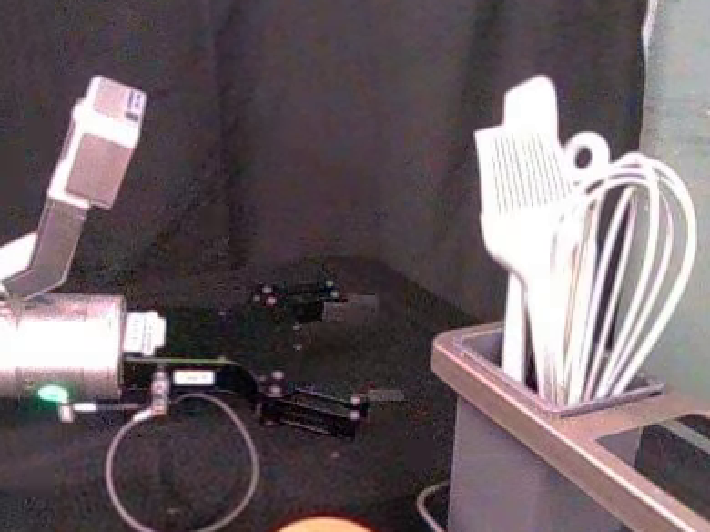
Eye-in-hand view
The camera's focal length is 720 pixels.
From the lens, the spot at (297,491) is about 17.8 inches away.
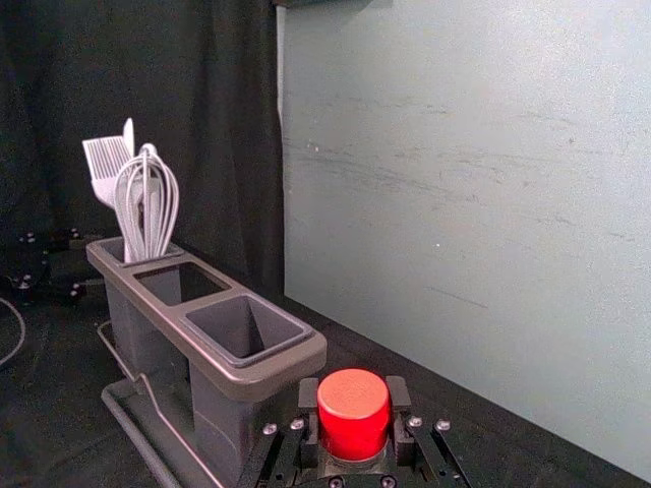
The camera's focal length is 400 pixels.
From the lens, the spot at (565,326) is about 24.6 inches away.
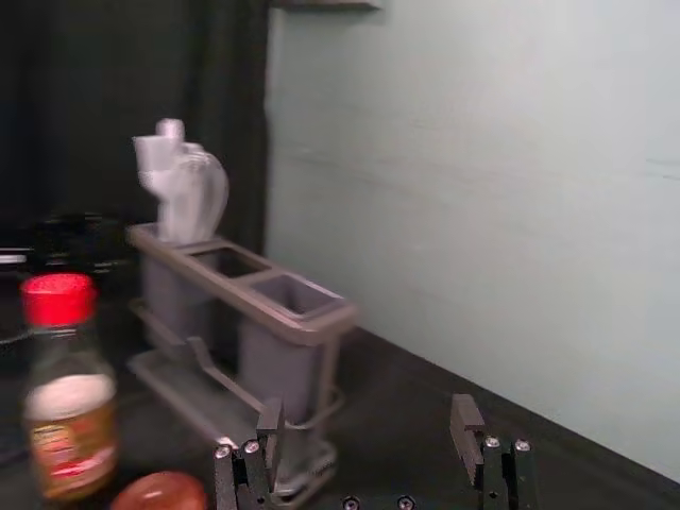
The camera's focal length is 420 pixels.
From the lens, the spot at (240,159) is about 39.6 inches away.
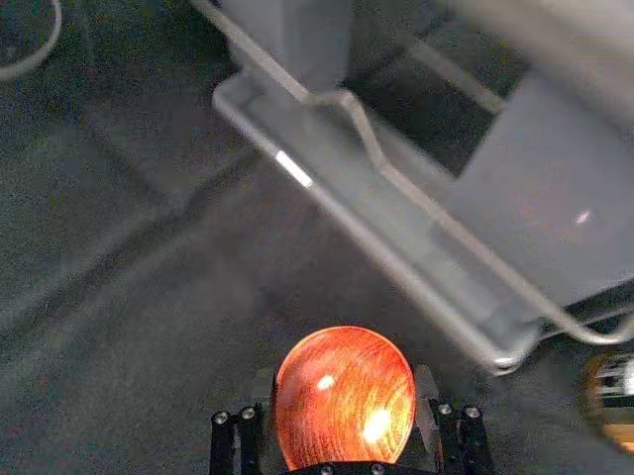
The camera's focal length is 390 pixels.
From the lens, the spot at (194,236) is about 9.1 inches away.
